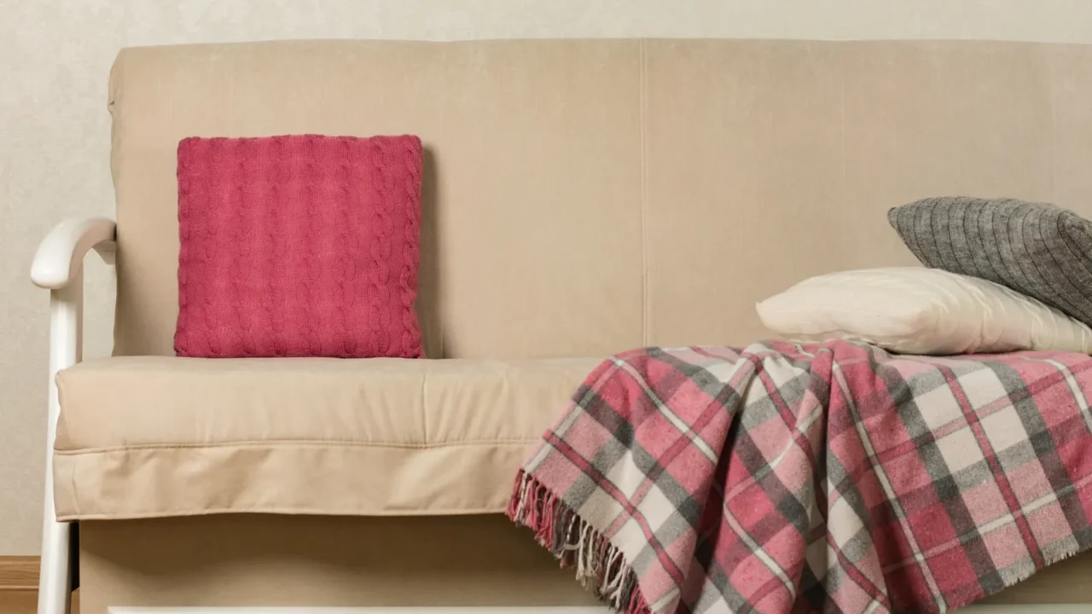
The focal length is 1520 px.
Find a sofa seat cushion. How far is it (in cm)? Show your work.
Location: (299, 435)
Endpoints: (58, 443), (565, 404)
Apparent span = sqrt((565 - 58)**2 + (443 - 404)**2) = 508 px
True span ~ 76.1 cm
Distance from the camera = focal length * true span / apparent span = 1520 * 76.1 / 508 = 227.7 cm
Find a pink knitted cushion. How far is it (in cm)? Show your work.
Location: (299, 246)
Endpoints: (179, 257), (420, 235)
Apparent span = sqrt((420 - 179)**2 + (257 - 235)**2) = 242 px
True span ~ 44.7 cm
Distance from the camera = focal length * true span / apparent span = 1520 * 44.7 / 242 = 280.8 cm
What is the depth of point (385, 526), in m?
2.32
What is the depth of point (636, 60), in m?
3.04
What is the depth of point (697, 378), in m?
2.23
